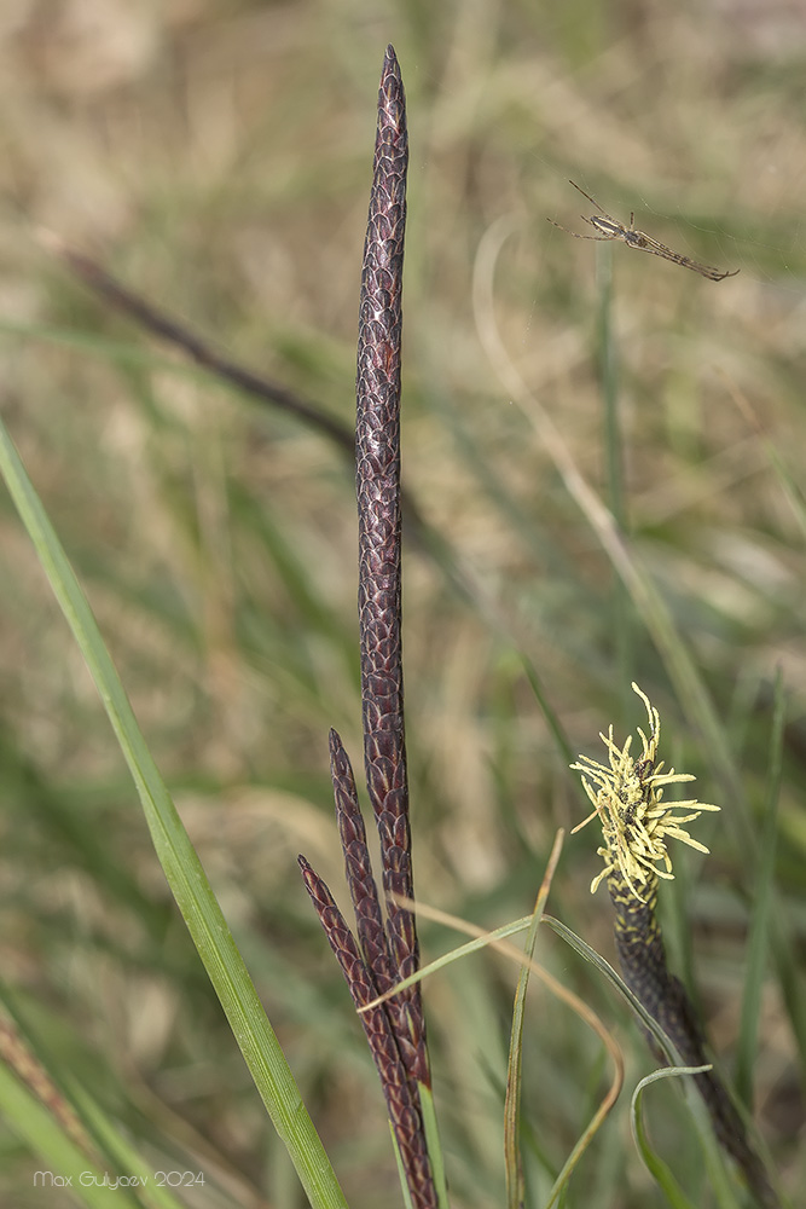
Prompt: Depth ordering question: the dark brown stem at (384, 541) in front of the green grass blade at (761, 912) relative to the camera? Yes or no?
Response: Yes.

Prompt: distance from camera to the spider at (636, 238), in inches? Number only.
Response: 3.4

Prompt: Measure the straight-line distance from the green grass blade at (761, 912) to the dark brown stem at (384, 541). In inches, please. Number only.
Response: 1.4

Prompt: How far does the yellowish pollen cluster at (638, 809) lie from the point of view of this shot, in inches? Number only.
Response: 2.8

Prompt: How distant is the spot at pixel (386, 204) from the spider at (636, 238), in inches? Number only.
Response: 0.9

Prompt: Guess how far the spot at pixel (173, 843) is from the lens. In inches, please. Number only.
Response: 3.0

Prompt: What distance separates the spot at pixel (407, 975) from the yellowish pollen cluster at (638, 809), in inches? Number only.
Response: 0.5

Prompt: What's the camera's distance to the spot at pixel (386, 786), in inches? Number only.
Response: 2.7

